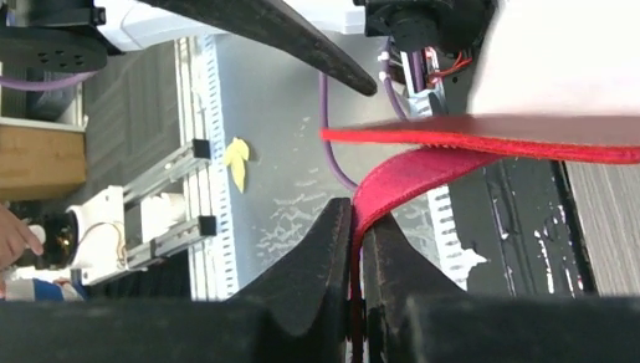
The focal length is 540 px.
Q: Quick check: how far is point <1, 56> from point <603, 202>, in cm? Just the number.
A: 45.0
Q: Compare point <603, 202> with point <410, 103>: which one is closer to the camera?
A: point <603, 202>
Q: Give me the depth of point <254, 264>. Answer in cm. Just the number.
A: 72.2
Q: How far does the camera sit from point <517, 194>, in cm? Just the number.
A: 44.3
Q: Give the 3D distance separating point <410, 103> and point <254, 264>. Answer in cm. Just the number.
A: 31.8
